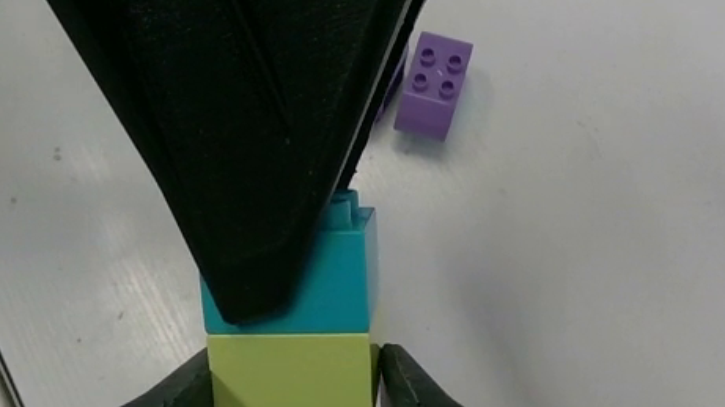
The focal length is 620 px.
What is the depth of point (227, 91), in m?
0.095
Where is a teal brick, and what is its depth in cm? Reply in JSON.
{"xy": [337, 294], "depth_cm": 11.6}
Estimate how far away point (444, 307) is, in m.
0.367
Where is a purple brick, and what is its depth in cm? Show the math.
Pixel: (437, 66)
Endpoints: (420, 134), (446, 38)
Apparent span = √((446 - 420)² + (134 - 38)²) = 99 px
True span ≈ 5.8 cm
Distance from the camera = focal length · true span / apparent span = 620 · 5.8 / 99 = 36.3 cm
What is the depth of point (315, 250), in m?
0.114
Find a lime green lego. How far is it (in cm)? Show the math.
Pixel: (271, 377)
Endpoints: (213, 379), (376, 379)
Apparent span = 376 - 213 = 163 px
True span ≈ 3.3 cm
Distance from the camera = focal length · true span / apparent span = 620 · 3.3 / 163 = 12.6 cm
